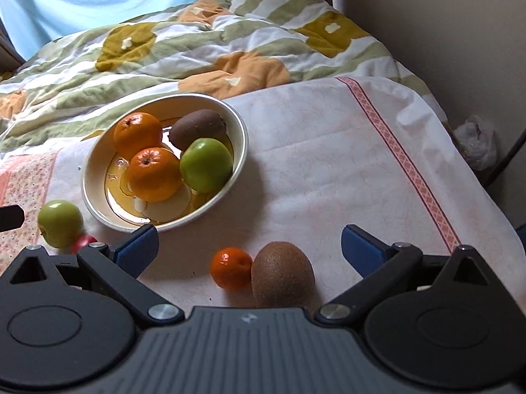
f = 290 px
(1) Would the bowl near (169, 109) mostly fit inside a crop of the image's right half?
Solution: No.
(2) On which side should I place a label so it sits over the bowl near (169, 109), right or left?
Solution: Left.
